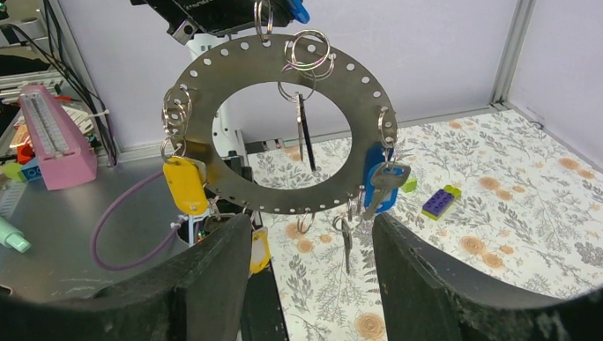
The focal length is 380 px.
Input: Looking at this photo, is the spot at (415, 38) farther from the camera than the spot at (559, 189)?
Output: Yes.
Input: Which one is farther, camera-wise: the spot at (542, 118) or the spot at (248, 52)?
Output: The spot at (542, 118).
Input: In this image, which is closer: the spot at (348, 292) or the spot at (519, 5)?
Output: The spot at (348, 292).
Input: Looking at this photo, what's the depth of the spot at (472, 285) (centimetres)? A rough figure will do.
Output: 8 cm.
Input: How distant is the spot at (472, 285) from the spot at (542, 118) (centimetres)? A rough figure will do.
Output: 106 cm.
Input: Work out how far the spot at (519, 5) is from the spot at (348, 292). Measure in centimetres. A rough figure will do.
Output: 82 cm.
